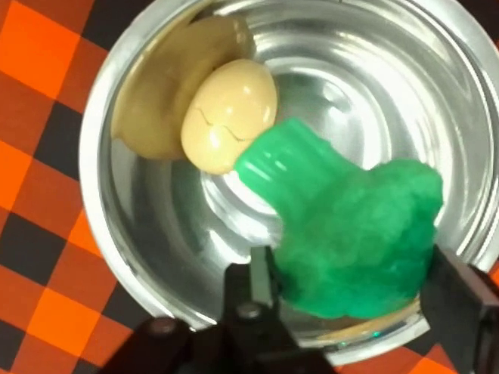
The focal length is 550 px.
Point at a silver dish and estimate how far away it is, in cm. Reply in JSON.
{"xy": [381, 55], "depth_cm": 27.0}
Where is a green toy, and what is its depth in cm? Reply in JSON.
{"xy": [357, 214], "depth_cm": 14.5}
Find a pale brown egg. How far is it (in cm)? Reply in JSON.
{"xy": [233, 108], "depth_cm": 27.6}
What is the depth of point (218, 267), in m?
0.315
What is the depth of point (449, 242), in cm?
27.0
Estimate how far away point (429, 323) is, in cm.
16.6
